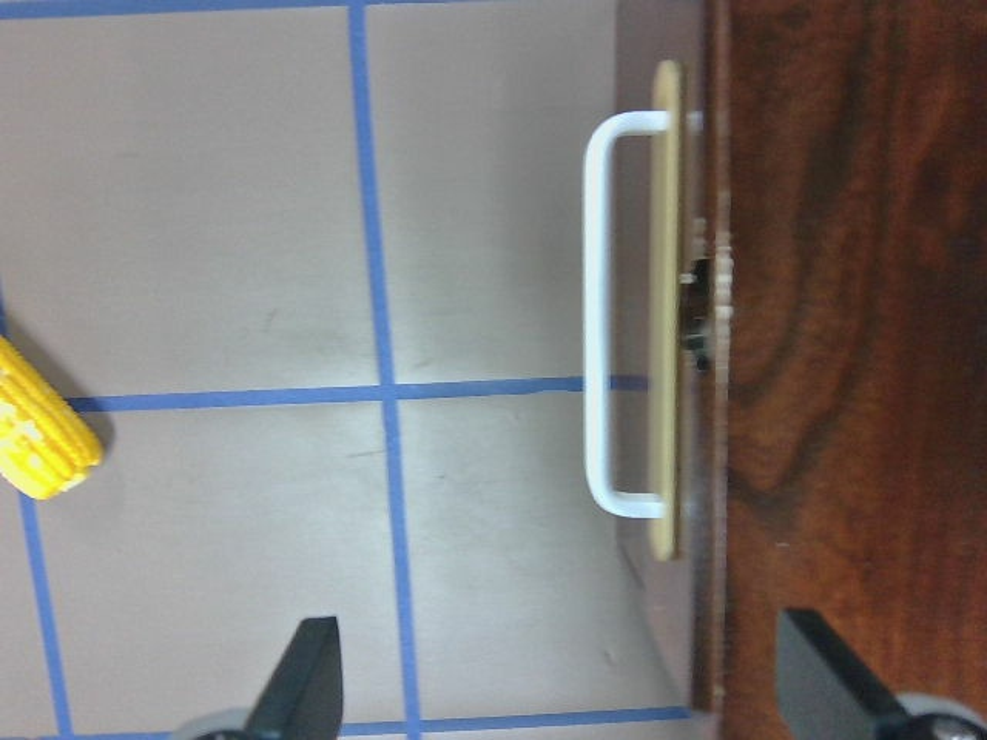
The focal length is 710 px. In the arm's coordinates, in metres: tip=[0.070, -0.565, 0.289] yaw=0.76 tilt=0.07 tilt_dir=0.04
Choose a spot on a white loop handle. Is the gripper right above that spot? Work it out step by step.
White loop handle: pixel (642, 122)
Spot straight below the gripper: (492, 392)
Gap right in the picture: about 0.066 m
Gap up in the picture: about 0.145 m
Picture right, in the arm's axes = (cos(yaw), sin(yaw)) = (cos(0.76), sin(0.76)) = (0.725, 0.689)
Picture up, in the arm's axes = (-sin(yaw), cos(yaw)) = (-0.689, 0.725)
Move = gap right * picture right + gap up * picture up = 0.066 * (0.725, 0.689) + 0.145 * (-0.689, 0.725) = (-0.052, 0.151) m
Goal = tip + move = (0.070, -0.565) + (-0.052, 0.151) = (0.018, -0.414) m
Distance to move = sqrt((-0.052)^2 + 0.151^2) = 0.160 m
Lined up (within 0.02 m)? 0.160 >= 0.02, so no
